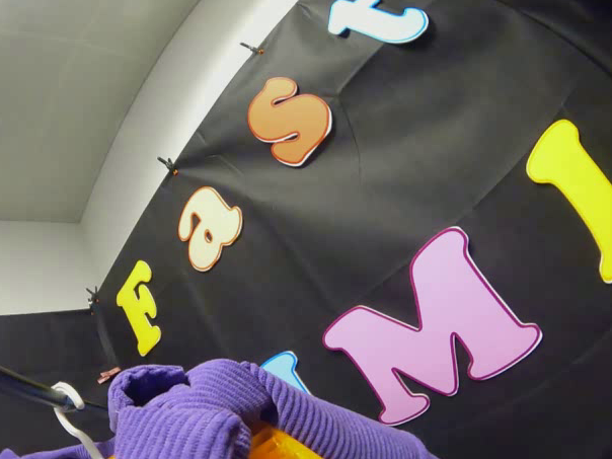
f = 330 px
Work out how far pixel (212, 254) is from the camera's viewpoint.
a) 3.620 m
b) 1.708 m
c) 0.806 m
d) 0.380 m
c
What's nearer the camera in this picture, pixel (105, 60) or pixel (286, 63)?
a) pixel (286, 63)
b) pixel (105, 60)
a
Let me know the depth of pixel (292, 141).
a) 1.159 m
b) 0.727 m
b
Is pixel (130, 67) nearer to the point the photo was taken from than pixel (341, 140)?
a) Yes
b) No
b
what is distance of pixel (295, 311) to the camera
a) 3.537 m
b) 2.015 m
c) 0.654 m
d) 1.148 m
c
Roughly how far is pixel (286, 63) from pixel (105, 60) in the actual scene?
a) 1.893 m
b) 0.912 m
c) 1.314 m
d) 2.729 m
c
